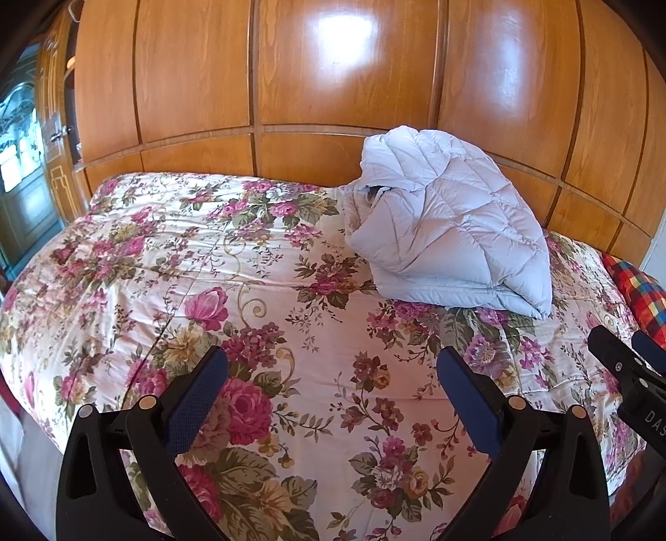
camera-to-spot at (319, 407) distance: 19.2 cm.
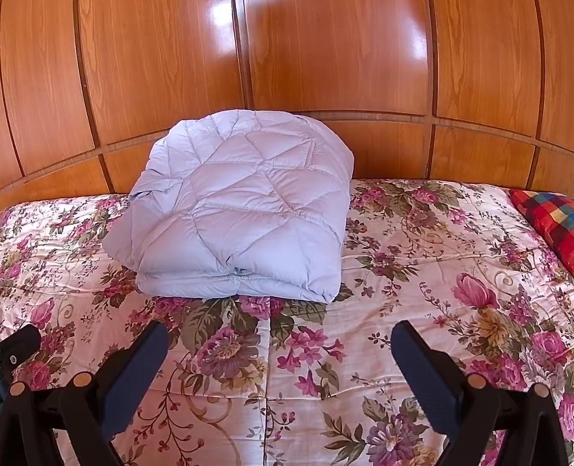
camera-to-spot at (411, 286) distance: 28.2 cm.
